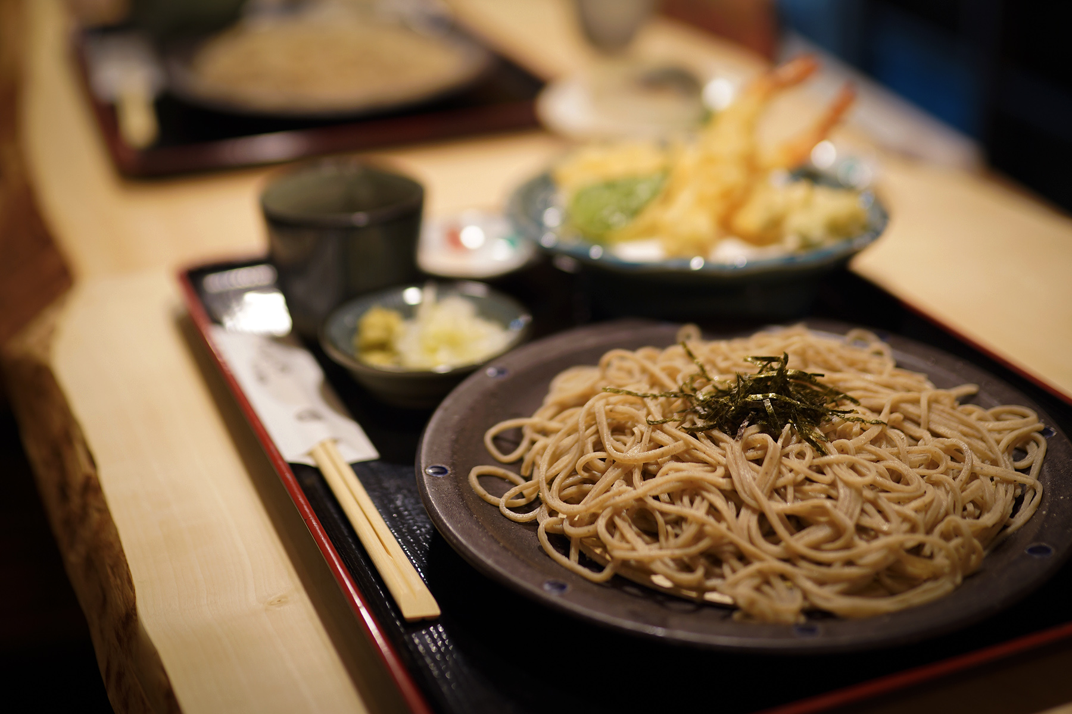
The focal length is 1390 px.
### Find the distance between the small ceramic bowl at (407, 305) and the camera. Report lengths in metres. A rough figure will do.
0.66

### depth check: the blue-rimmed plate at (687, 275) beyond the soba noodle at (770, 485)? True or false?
True.

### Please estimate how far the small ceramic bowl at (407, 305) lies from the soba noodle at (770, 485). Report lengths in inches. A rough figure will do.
9

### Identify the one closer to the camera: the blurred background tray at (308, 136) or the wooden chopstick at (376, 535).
wooden chopstick

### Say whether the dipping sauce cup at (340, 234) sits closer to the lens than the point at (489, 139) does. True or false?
True.

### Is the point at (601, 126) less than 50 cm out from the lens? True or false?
False.

